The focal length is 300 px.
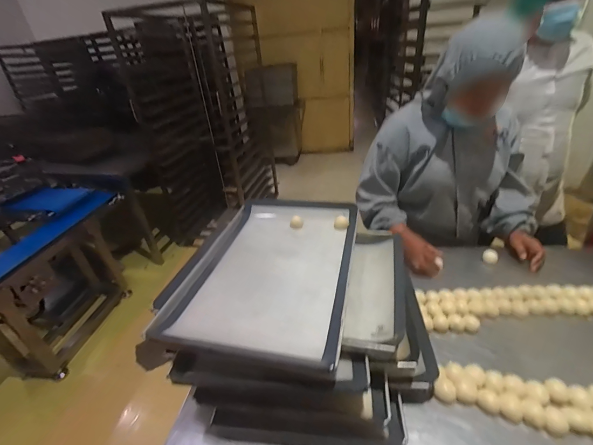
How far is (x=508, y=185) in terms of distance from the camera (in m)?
1.013

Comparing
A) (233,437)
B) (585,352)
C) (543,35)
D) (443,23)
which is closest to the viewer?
(233,437)

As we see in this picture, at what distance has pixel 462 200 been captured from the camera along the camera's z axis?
978 millimetres

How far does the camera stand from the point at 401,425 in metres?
0.573

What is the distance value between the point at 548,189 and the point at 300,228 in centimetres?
107.4

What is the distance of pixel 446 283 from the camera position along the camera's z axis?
900 millimetres

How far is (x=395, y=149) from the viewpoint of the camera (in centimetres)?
98.0

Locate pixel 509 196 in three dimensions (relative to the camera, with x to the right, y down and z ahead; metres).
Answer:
(0.718, -0.088, 1.023)

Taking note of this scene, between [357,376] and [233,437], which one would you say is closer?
[357,376]

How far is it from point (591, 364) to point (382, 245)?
20.06 inches

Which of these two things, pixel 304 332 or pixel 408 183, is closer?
pixel 304 332

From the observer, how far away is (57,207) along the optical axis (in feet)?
6.937

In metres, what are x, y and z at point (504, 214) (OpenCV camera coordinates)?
(0.711, -0.027, 1.035)

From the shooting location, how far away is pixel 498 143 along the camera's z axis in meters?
0.950

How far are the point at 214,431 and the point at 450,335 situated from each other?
59.2 centimetres

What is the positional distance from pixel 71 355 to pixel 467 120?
2254mm

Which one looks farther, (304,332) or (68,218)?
(68,218)

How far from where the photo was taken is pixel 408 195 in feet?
3.417

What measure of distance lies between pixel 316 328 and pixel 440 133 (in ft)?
2.275

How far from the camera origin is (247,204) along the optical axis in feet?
3.305

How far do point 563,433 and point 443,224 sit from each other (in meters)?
0.622

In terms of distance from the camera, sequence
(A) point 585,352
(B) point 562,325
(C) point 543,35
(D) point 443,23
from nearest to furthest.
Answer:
(A) point 585,352, (B) point 562,325, (C) point 543,35, (D) point 443,23

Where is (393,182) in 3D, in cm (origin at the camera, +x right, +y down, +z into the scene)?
(33.1, -13.6, 103.7)
